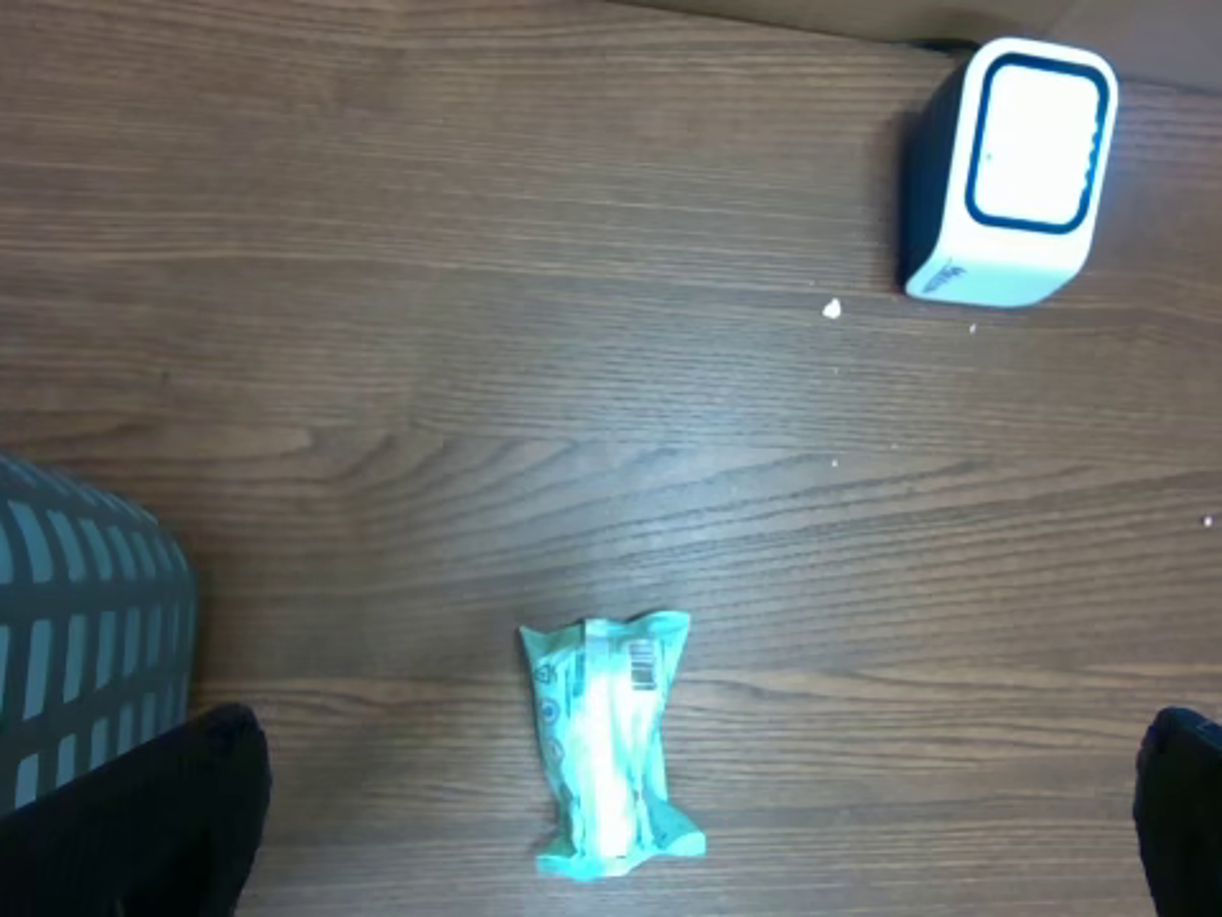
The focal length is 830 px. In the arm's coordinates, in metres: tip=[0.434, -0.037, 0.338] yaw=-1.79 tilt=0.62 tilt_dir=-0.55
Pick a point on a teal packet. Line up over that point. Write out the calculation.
Teal packet: pixel (604, 661)
Spot straight below the gripper: (539, 606)
Error right in the picture ≈ 0.030 m
Error up in the picture ≈ -0.024 m
Picture right, in the arm's axes = (cos(yaw), sin(yaw)) = (cos(-1.79), sin(-1.79)) = (-0.217, -0.976)
Picture up, in the arm's axes = (-sin(yaw), cos(yaw)) = (0.976, -0.217)
Move = error right × picture right + error up × picture up = 0.030 × (-0.217, -0.976) + (-0.024) × (0.976, -0.217) = (-0.030, -0.024) m
New position = tip + move = (0.434, -0.037) + (-0.030, -0.024) = (0.404, -0.061) m
Length of the move = √((-0.030)² + (-0.024)²) = 0.038 m
Lined up to begin with (within 0.02 m)? 0.038 ≥ 0.02, so no
